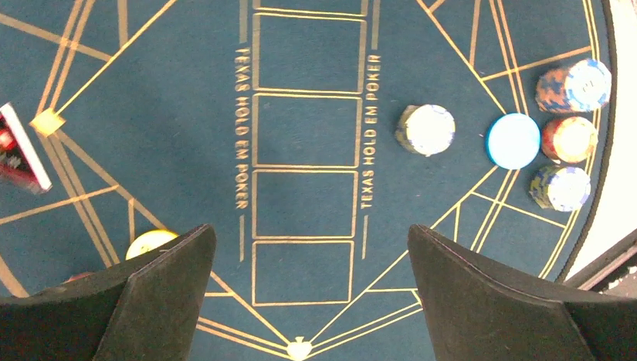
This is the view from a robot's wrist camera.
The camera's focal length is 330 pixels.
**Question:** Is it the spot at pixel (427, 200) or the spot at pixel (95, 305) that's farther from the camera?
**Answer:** the spot at pixel (427, 200)

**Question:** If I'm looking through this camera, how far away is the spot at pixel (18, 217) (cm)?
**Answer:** ~26.5 cm

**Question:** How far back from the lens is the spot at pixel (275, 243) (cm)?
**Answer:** ~29.2 cm

